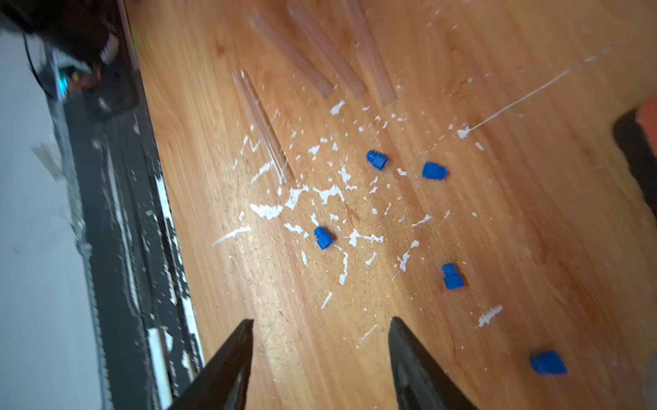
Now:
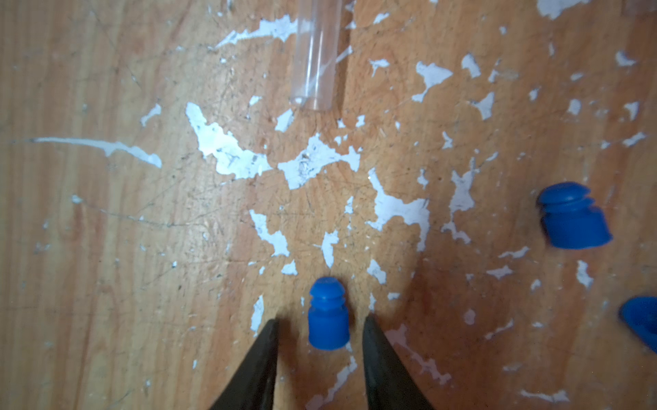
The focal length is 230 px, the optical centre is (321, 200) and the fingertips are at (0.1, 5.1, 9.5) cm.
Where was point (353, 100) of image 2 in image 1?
[296, 172]
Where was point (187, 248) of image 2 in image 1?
[270, 250]
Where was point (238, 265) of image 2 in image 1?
[289, 245]
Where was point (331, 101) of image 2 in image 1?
[289, 176]
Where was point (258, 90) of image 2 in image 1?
[268, 188]
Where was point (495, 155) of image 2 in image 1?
[347, 158]
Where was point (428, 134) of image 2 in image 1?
[323, 166]
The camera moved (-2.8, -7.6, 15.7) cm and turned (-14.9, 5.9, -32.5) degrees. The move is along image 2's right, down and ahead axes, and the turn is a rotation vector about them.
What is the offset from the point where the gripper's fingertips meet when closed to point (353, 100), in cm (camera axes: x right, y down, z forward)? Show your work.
In image 1: (296, 172)
Lens distortion: small
Without the rotation = (296, 172) rotated by (14.9, -5.9, 32.5) degrees = (308, 93)
Parallax in x = 308 - 353 = -45 px
Pixels from centre = 308 - 321 = -13 px
Depth = (focal length × move right - pixels from centre × move ahead) / parallax = (230 × (-2.8) - (-13) × 15.7) / (-45) = (-644 - (-204.1)) / (-45) = -439.9 / (-45) = 9.8 cm
Right of the camera ≈ 1.4 cm
Down from the camera ≈ -3.9 cm
Offset = (right, down, depth) - fingertips = (1.4, -3.9, 9.8) - (0.1, 5.1, 9.5) = (1.3, -9.0, 0.3) cm
Between the fingers? no
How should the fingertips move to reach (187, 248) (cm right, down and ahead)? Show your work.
In image 1: (270, 250)
Lens distortion: small
Without the rotation = (270, 250) rotated by (14.9, -5.9, 32.5) degrees = (243, 150)
Parallax in y = 150 - 248 = -98 px
Pixels from centre = 150 - 200 = -50 px
Depth = (focal length × move down - pixels from centre × move ahead) / parallax = (230 × (-7.6) - (-50) × 15.7) / (-98) = (-1748 - (-785)) / (-98) = -963 / (-98) = 9.8 cm
Right of the camera = (x - centre x) × depth / focal length = (187 - 321) × 9.8 / 230 = -5.7 cm
Down from the camera = (y - centre y) × depth / focal length = (248 - 200) × 9.8 / 230 = 2.0 cm
Offset = (right, down, depth) - fingertips = (-5.7, 2.0, 9.8) - (0.1, 5.1, 9.5) = (-5.8, -3.1, 0.3) cm
Between the fingers? no
